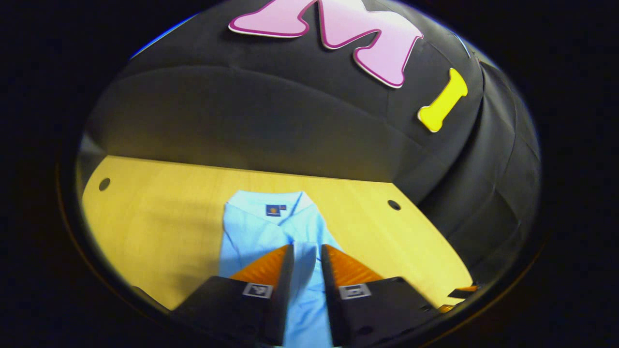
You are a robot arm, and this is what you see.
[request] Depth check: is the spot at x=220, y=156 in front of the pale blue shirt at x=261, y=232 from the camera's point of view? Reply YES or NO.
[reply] NO.
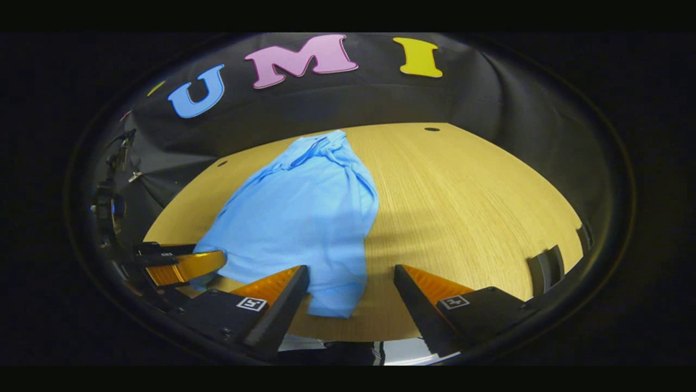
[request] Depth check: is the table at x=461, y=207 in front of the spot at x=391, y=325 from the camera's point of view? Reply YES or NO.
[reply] NO.
